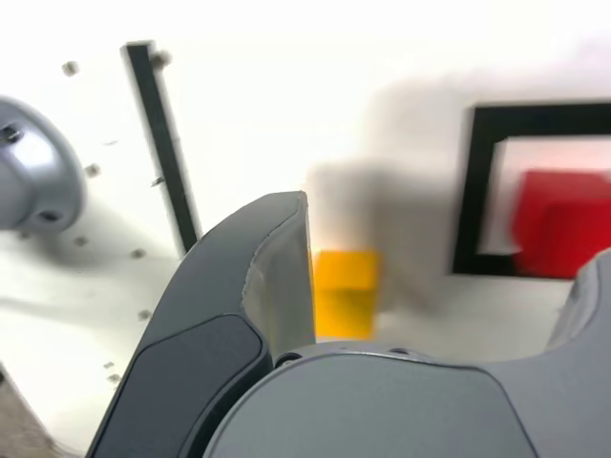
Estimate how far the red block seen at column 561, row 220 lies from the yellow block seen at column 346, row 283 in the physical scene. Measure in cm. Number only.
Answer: 11.2
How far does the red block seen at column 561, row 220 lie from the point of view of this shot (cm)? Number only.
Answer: 16.8
